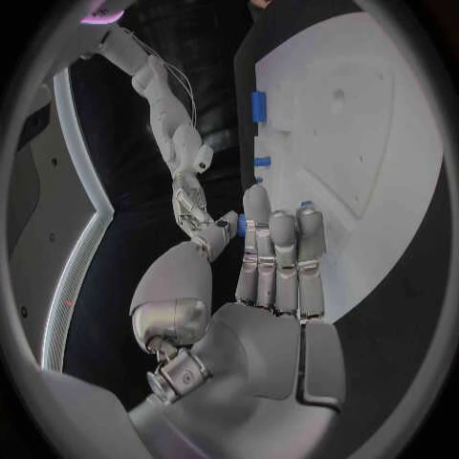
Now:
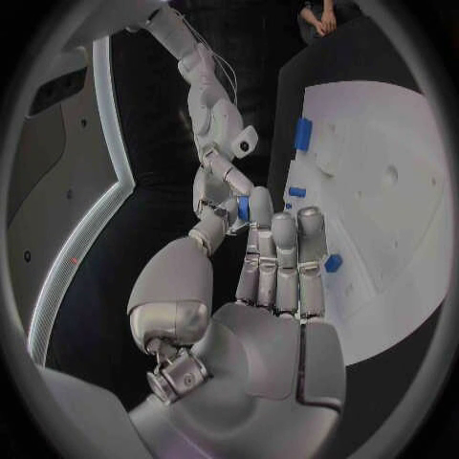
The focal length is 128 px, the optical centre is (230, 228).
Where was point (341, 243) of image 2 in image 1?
[311, 190]
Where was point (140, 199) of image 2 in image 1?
[120, 223]
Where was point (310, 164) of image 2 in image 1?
[270, 132]
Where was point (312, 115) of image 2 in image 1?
[264, 85]
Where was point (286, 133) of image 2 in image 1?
[247, 114]
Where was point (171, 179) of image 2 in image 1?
[148, 194]
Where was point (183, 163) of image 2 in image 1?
[156, 176]
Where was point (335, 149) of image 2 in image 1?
[287, 106]
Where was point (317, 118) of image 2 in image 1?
[269, 85]
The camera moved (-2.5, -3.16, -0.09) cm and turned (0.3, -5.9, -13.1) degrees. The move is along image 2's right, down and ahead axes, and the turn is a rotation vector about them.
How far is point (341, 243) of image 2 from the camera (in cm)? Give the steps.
In image 1: (311, 190)
Lens distortion: too large to triangulate
Depth by eye ≈ 14.6 cm
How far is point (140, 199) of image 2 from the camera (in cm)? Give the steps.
In image 1: (120, 223)
Lens distortion: too large to triangulate
Depth by eye ≈ 126.6 cm
